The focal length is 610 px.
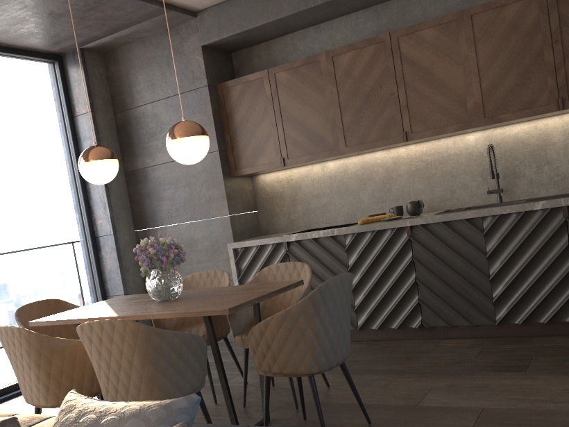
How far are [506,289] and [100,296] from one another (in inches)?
150

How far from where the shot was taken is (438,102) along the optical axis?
480 centimetres

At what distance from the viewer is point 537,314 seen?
4359 mm

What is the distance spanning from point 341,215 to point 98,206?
2.38 m

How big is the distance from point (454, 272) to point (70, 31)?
3.84 m

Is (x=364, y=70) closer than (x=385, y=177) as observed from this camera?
Yes

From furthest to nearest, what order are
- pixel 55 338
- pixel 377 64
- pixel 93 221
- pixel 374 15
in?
pixel 93 221 > pixel 374 15 > pixel 377 64 > pixel 55 338

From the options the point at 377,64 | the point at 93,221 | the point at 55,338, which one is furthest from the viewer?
the point at 93,221

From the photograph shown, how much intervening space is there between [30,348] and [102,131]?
3.50 meters

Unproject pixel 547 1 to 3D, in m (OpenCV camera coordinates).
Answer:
(1.81, -1.46, 4.38)

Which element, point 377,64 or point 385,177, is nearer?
point 377,64

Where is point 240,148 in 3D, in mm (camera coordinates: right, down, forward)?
(-408, -600, 5712)

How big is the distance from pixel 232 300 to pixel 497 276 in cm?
227

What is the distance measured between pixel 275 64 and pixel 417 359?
3063mm

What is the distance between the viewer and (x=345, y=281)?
2.98 m

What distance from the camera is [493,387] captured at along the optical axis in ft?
11.3

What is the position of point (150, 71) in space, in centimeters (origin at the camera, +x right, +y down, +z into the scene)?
(-128, -136, 596)

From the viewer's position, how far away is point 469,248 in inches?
179

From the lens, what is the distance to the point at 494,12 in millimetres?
4554

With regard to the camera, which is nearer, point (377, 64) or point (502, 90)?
point (502, 90)

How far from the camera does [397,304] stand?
4834 millimetres

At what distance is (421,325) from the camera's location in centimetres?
476

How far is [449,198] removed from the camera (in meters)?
5.16
